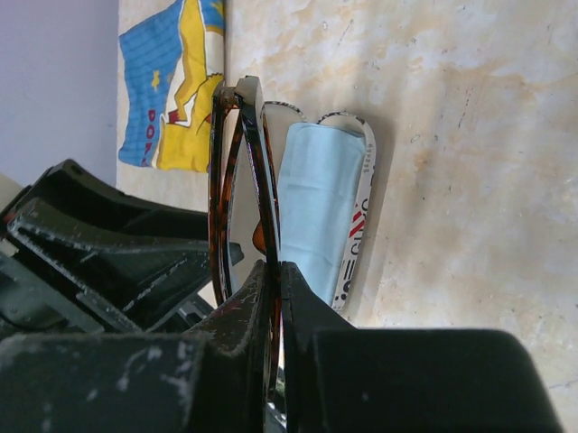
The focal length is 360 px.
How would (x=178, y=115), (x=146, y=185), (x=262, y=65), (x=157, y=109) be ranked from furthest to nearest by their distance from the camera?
(x=146, y=185), (x=157, y=109), (x=178, y=115), (x=262, y=65)

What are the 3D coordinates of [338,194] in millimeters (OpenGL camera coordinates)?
(34, 17, -243)

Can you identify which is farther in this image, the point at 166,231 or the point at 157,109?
the point at 157,109

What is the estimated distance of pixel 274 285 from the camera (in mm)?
119

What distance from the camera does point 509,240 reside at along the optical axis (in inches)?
7.06

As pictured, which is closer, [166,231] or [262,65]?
[166,231]

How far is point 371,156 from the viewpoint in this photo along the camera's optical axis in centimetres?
23.1

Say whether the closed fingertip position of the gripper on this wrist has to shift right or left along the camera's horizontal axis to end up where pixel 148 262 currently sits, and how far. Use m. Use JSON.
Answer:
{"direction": "left", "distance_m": 0.079}

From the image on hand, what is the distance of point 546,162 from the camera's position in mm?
165

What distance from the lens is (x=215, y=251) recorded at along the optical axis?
0.449 ft

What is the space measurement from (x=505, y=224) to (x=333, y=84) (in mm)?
149

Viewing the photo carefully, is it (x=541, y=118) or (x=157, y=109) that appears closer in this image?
(x=541, y=118)

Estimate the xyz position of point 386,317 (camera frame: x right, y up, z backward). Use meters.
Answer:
(0.066, -0.066, -0.238)

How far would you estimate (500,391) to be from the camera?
0.031m

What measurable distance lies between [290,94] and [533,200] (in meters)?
0.193

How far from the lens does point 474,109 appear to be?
0.187 meters

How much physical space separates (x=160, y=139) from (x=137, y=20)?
0.706ft

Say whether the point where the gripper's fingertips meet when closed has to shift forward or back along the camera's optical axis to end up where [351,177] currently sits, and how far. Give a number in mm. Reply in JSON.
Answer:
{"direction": "forward", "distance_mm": 87}

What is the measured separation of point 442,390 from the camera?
0.031 meters

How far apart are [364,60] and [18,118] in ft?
1.969

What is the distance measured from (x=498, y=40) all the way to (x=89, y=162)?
26.83 inches

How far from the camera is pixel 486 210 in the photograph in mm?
187

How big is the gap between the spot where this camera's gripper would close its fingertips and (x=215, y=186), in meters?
0.045

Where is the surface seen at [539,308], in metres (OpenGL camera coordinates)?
(0.123, -0.044, -0.172)

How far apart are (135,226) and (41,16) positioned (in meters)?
0.535

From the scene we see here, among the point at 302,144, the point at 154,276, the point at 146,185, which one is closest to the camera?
the point at 154,276

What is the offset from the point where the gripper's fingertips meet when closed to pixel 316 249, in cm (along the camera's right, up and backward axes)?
(2.4, -0.2, -10.9)
